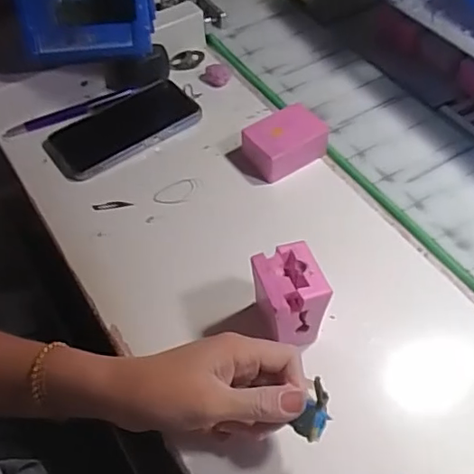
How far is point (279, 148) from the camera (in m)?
0.518
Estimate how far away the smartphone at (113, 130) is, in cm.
57.5
